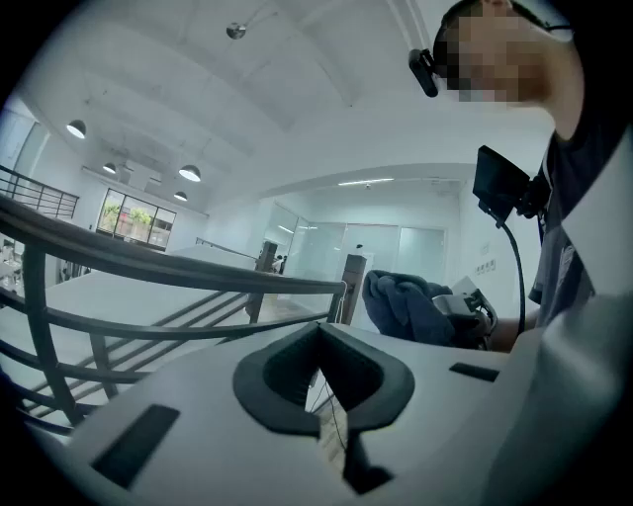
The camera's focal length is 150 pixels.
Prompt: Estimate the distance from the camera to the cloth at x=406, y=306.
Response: 0.14m

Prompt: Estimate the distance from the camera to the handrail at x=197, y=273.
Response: 0.33m

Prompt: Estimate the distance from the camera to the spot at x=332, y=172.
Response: 1.57m

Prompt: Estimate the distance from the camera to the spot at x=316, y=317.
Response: 0.85m

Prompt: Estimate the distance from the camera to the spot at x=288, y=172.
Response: 2.10m

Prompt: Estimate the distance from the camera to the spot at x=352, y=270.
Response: 1.24m

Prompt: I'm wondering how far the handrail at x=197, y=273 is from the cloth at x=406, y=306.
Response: 0.45m

